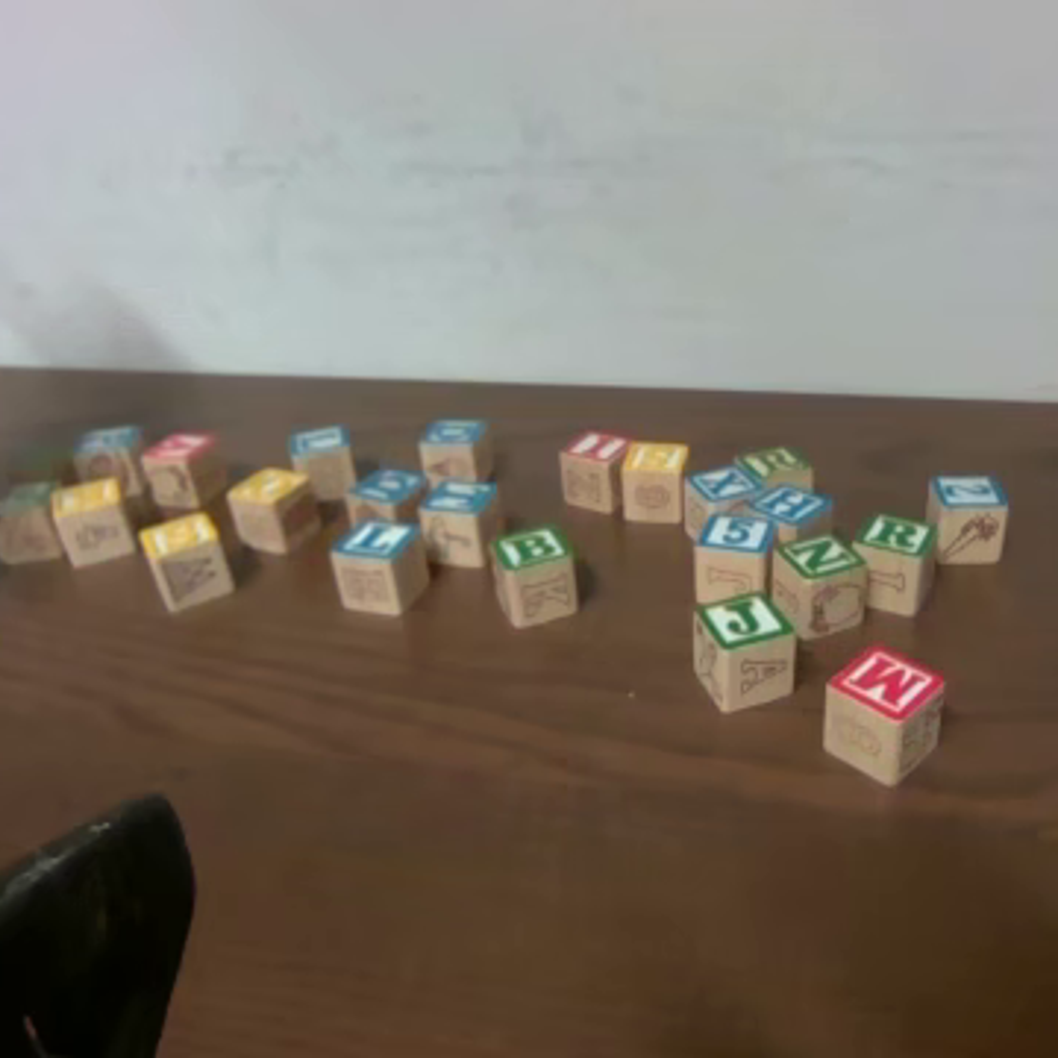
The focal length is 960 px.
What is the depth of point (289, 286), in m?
0.65
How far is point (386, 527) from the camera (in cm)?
43.1
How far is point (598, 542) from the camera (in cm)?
47.1
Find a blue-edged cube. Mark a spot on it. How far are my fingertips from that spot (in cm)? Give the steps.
Where the fingertips would meet: pixel (649, 874), depth ~ 9.5 cm
Blue-edged cube: pixel (377, 556), depth ~ 41.2 cm
Ahead = object depth - fingertip depth = 41.2 - 9.5 = 31.7 cm
Right of the fingertips ~ -11.8 cm
Down from the fingertips ~ -2.1 cm
Straight-line distance = sqrt(ahead**2 + right**2 + down**2) = sqrt(31.7**2 + (-11.8)**2 + (-2.1)**2) = 33.9 cm
